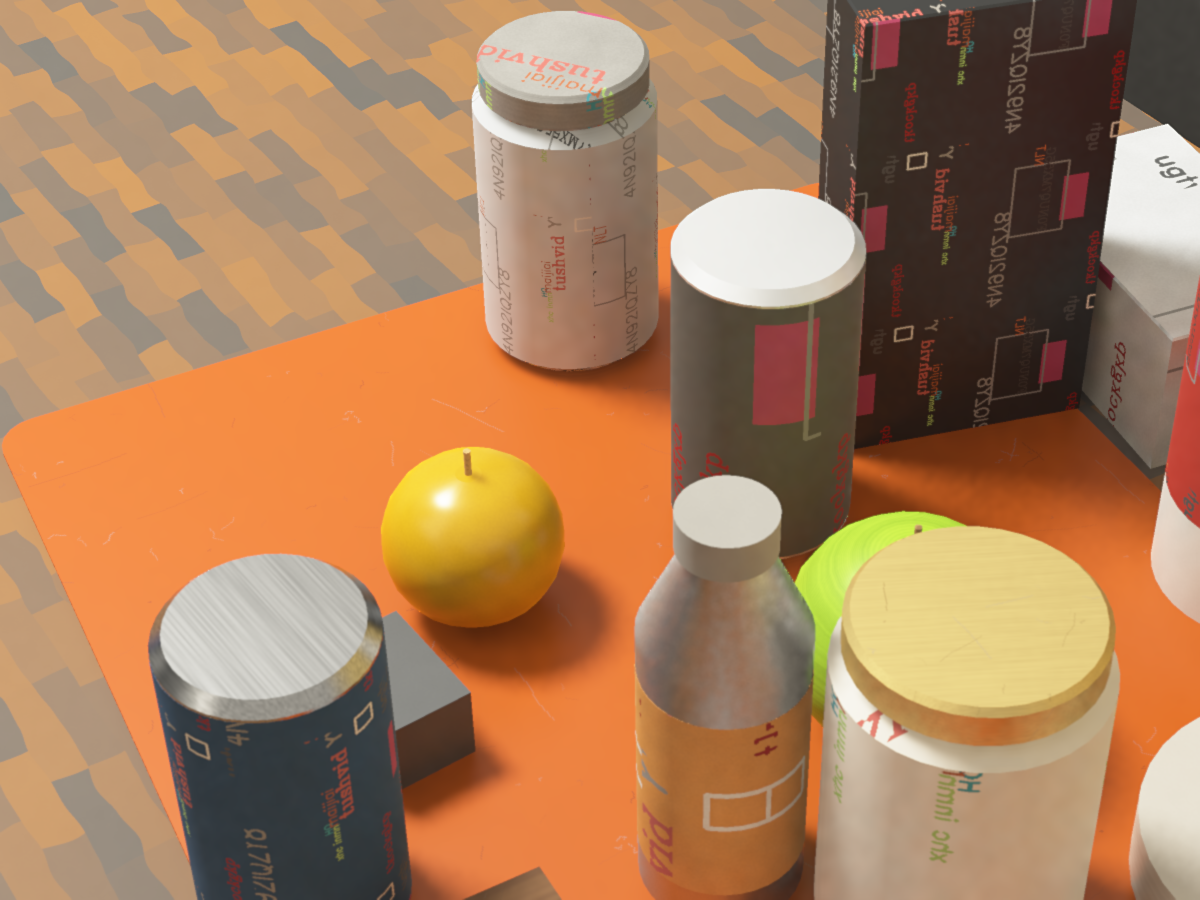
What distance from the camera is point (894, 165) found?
0.829 metres

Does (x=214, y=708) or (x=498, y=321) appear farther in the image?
(x=498, y=321)

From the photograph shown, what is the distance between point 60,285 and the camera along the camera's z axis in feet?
3.295

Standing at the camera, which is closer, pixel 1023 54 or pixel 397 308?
pixel 1023 54

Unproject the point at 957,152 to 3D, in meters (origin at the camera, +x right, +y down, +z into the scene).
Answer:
(0.124, -0.103, 0.832)

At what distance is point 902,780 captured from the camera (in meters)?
0.654

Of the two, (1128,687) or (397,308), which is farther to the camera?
(397,308)

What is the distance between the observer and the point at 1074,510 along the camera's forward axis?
0.882 meters

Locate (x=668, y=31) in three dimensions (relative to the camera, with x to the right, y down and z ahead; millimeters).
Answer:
(33, -201, 1150)

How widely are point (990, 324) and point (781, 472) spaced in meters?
0.112

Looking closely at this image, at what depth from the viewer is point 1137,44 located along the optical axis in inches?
54.96

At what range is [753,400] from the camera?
2.664ft

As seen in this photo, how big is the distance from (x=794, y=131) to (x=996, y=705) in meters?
0.496

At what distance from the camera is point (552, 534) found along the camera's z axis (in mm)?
820

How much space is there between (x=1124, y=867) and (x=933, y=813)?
12.8 centimetres

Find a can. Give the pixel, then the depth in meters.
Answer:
(282,733), 0.654 meters

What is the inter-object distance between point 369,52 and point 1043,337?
396 millimetres

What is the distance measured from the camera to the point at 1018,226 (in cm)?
86.0
